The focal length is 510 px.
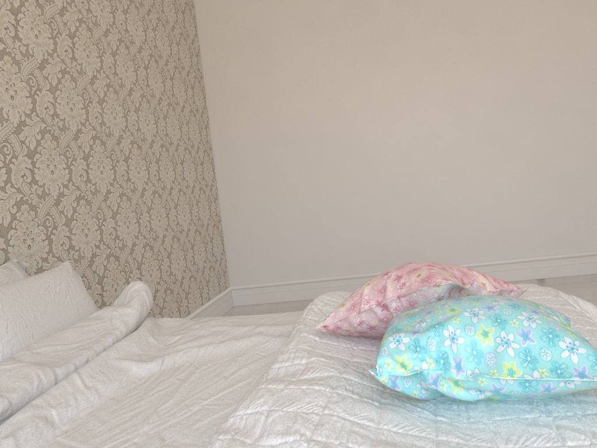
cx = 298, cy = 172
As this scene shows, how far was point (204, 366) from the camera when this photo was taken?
1.24 metres

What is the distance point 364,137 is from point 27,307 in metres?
2.85

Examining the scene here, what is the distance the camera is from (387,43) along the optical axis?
389 cm

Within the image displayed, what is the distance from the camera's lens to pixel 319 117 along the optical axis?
3.99 metres

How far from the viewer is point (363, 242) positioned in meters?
3.92

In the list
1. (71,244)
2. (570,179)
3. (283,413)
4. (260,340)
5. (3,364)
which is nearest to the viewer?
(283,413)

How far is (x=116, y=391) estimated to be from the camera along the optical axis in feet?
3.73

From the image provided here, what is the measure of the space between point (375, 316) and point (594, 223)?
316cm

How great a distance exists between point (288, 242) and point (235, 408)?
3.22 meters

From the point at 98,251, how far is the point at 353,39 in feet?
8.12

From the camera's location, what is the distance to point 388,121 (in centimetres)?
389

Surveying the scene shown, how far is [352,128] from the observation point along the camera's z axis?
3.94 meters

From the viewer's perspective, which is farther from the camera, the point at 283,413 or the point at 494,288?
the point at 494,288

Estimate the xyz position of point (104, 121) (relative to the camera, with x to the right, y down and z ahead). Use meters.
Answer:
(-0.98, -0.26, 2.61)

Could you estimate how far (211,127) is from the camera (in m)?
4.15

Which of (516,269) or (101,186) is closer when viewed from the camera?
(101,186)

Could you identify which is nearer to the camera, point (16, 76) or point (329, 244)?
point (16, 76)

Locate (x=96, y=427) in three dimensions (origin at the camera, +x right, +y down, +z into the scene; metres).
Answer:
(-0.38, 0.48, 0.96)

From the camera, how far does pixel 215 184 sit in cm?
410

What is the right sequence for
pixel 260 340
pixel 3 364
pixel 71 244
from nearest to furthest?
pixel 3 364
pixel 260 340
pixel 71 244

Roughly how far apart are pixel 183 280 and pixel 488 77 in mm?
2580

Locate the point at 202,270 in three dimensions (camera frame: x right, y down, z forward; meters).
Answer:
(-0.67, 0.69, 3.60)

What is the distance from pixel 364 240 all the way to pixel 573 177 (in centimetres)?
155
